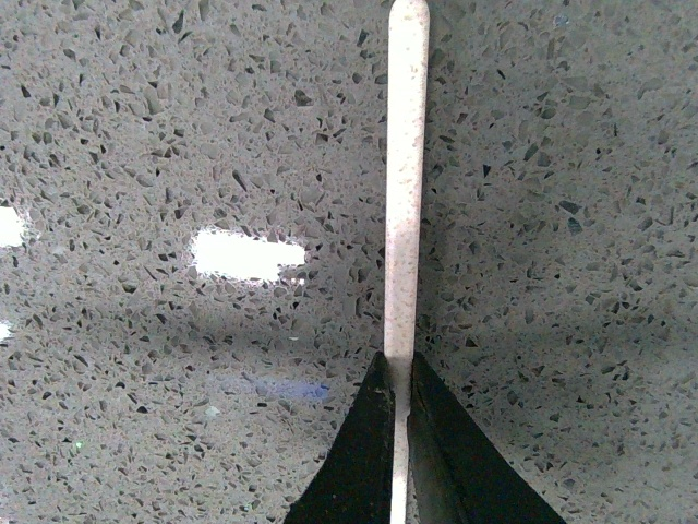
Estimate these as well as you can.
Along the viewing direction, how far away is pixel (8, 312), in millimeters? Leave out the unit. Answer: 104
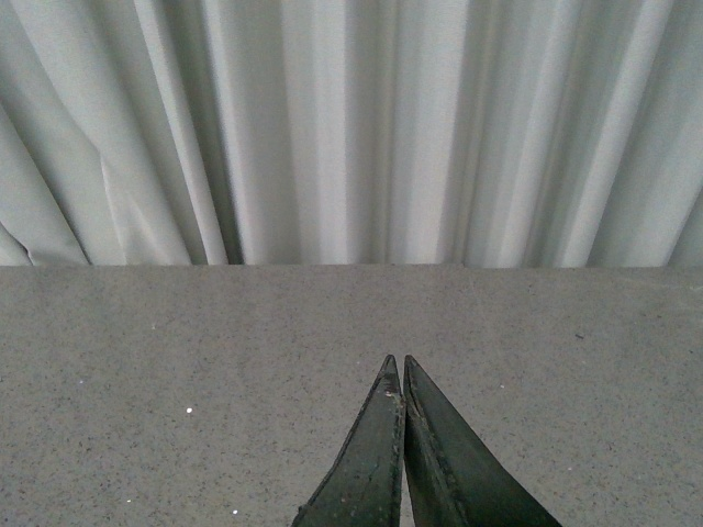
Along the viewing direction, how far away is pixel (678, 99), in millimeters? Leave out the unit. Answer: 534
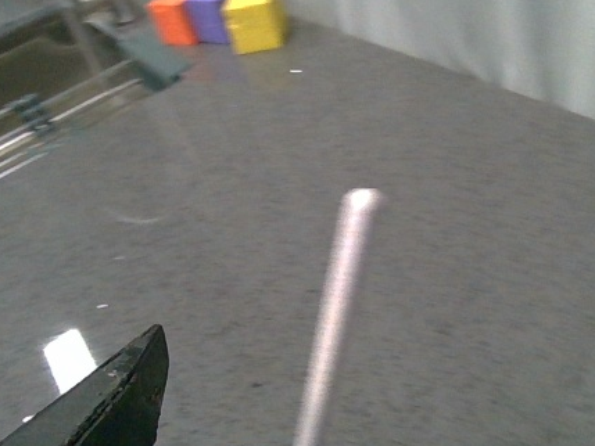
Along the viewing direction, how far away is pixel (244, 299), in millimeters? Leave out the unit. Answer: 404
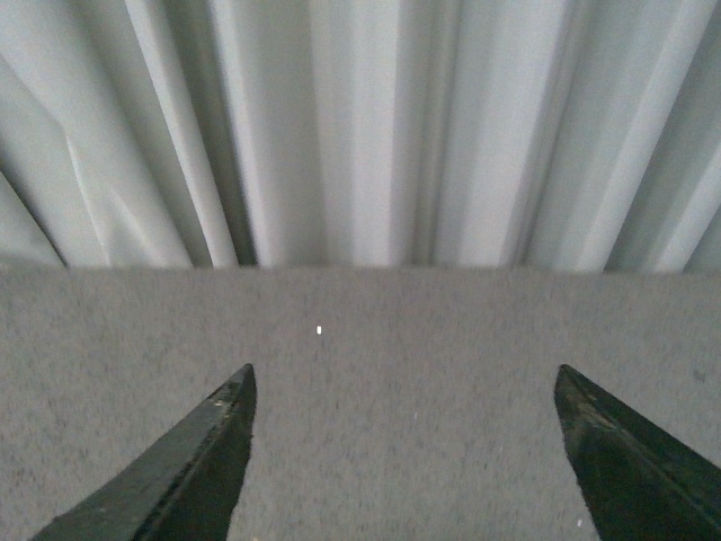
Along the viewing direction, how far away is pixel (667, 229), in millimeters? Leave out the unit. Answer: 512
